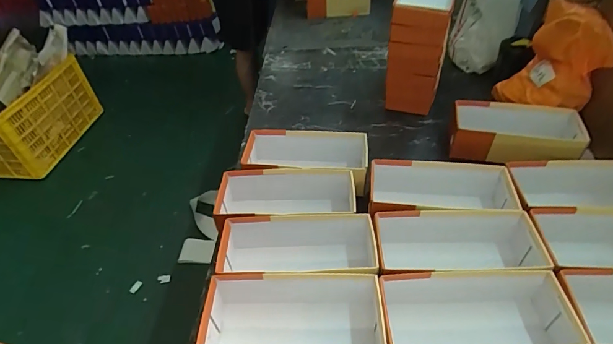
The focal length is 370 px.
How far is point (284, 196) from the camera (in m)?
0.73
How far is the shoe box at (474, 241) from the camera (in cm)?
68.4
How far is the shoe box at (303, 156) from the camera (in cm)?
88.6
